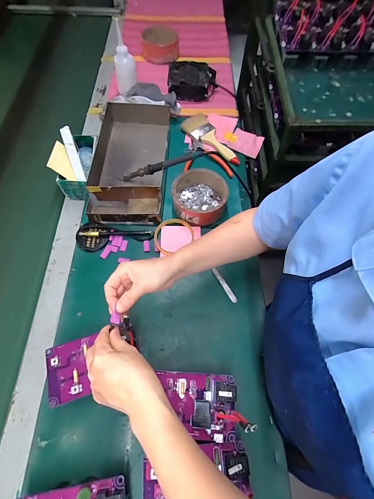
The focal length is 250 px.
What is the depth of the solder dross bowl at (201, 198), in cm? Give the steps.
Opposite edges: (200, 168), (200, 226)
Physical span across the view: about 13.2 cm
Apparent span = 226 - 168 = 58 px
Depth = focal length * physical span / apparent span = 250 * 13.2 / 58 = 56.9 cm
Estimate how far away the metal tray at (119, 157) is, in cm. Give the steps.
Opposite edges: (133, 104), (121, 222)
Physical span across the view: about 28.9 cm
Apparent span = sqrt((133 - 121)^2 + (222 - 104)^2) = 119 px
Depth = focal length * physical span / apparent span = 250 * 28.9 / 119 = 60.7 cm
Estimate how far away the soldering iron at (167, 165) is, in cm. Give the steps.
Opposite edges: (122, 179), (204, 151)
Physical span across the view: about 19.6 cm
Apparent span = sqrt((204 - 122)^2 + (179 - 151)^2) = 87 px
Depth = focal length * physical span / apparent span = 250 * 19.6 / 87 = 56.3 cm
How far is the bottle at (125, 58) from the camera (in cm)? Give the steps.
Opposite edges: (115, 18), (126, 94)
Physical span across the view: about 21.5 cm
Apparent span = sqrt((126 - 115)^2 + (94 - 18)^2) = 77 px
Depth = focal length * physical span / apparent span = 250 * 21.5 / 77 = 69.8 cm
